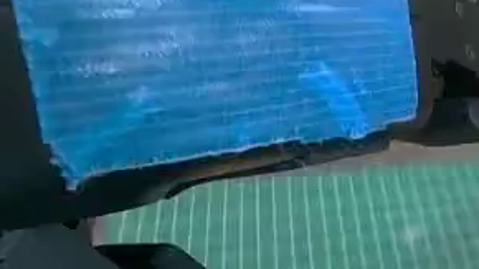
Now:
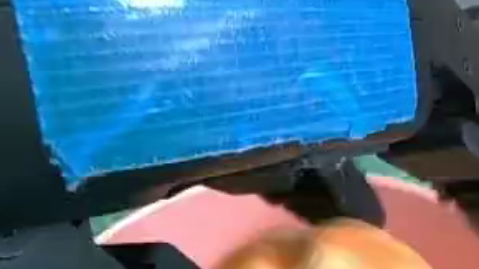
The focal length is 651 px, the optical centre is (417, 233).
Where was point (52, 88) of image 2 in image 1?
on the gripper
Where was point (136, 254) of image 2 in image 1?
on the gripper
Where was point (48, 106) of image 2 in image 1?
on the gripper
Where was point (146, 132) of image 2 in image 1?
on the gripper
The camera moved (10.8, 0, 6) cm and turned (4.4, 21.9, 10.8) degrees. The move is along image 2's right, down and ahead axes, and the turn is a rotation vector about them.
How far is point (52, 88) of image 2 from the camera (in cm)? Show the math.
Same point in image 1: it moves with the camera, so can't triangulate
Estimated depth ≈ 5.5 cm
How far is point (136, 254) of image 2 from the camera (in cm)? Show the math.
Same point in image 1: it moves with the camera, so can't triangulate
Estimated depth ≈ 8.3 cm
